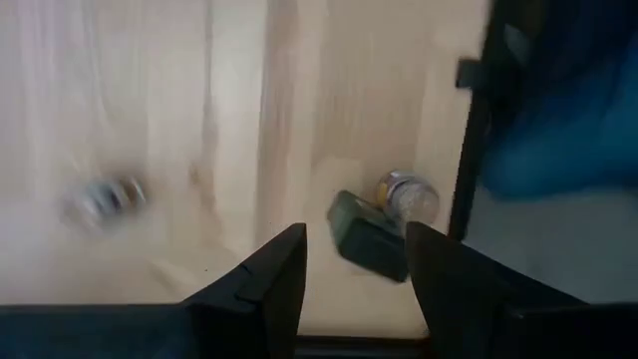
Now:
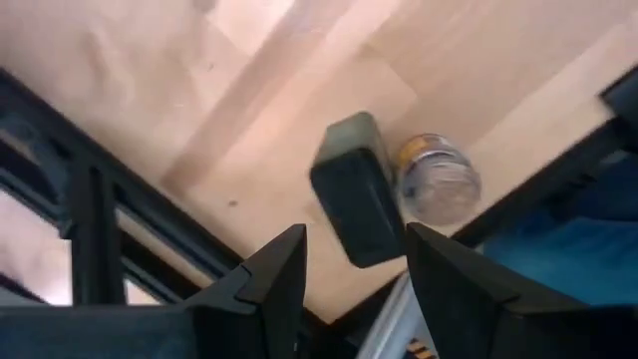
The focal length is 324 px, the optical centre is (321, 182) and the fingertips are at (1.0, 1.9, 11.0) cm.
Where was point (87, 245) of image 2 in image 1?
out of view
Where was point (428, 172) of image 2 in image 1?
[399, 200]
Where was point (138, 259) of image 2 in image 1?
out of view
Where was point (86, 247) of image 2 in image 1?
out of view
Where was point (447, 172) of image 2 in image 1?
[409, 193]
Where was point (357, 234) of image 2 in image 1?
[387, 263]
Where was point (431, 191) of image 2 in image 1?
[408, 211]
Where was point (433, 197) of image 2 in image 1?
[411, 212]
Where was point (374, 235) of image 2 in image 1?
[397, 259]
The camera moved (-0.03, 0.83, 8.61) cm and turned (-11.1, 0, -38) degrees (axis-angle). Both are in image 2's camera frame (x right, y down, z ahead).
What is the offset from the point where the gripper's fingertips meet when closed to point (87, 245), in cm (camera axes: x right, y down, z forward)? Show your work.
In image 1: out of view, so can't triangulate
Depth ≈ 18.5 cm
Right of the camera ≈ -13.6 cm
Down from the camera ≈ 3.7 cm
From the fingertips = (right, down, depth) − fingertips = (-13.6, 3.7, 18.5) − (1.0, 1.9, 11.0) = (-14.6, 1.8, 7.5) cm
Between the fingers? no
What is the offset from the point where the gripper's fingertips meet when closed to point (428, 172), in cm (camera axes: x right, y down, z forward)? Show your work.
In image 1: (399, 200)
Lens distortion: small
Without the rotation = (399, 200) rotated by (11.1, 0, 38) degrees = (391, 186)
Parallax in x = 391 − 428 = -37 px
Pixels from centre = 391 − 321 = 70 px
Depth = (focal length × move right − pixels from centre × move ahead) ÷ parallax = (324 × (-0.03) − 70 × 8.61) ÷ (-37) = (-9.72 − 602.7) ÷ (-37) = -612.42 ÷ (-37) = 16.6 cm
Right of the camera = (x − centre x) × depth ÷ focal length = (428 − 321) × 16.6 ÷ 324 = 5.5 cm
Down from the camera = (y − centre y) × depth ÷ focal length = (172 − 182) × 16.6 ÷ 324 = -0.5 cm
From the fingertips = (right, down, depth) − fingertips = (5.5, -0.5, 16.6) − (1.0, 1.9, 11.0) = (4.5, -2.4, 5.6) cm
Between the fingers? no
